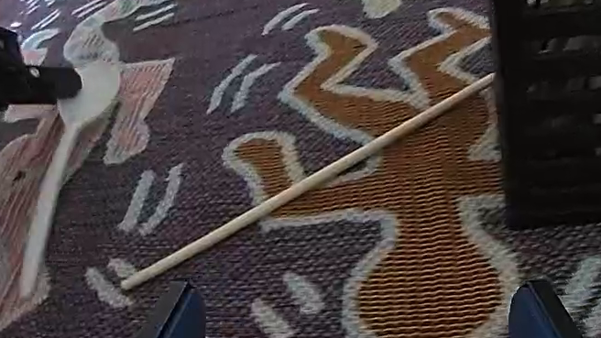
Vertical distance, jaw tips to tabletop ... 5 centimetres
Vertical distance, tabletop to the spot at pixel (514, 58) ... 7 centimetres
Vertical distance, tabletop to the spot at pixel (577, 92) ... 6 centimetres
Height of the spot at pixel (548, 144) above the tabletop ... 4 centimetres
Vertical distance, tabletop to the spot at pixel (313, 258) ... 0 centimetres
